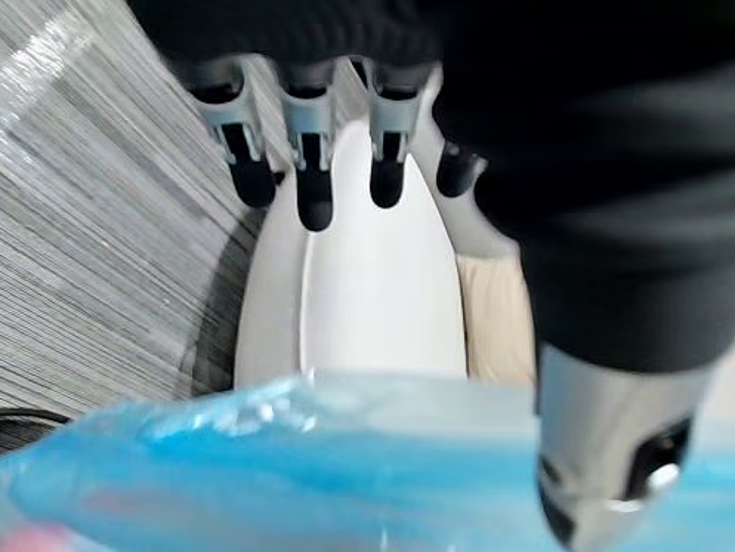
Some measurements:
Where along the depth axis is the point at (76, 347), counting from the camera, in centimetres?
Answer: Estimated at 63.1 cm.
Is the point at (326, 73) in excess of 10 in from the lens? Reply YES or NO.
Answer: NO
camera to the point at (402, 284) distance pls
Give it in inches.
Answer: About 29.3 in.
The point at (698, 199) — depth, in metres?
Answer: Its depth is about 0.046 m.
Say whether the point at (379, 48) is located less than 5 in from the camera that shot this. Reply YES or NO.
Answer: YES
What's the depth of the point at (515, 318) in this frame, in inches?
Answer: Estimated at 34.4 in.
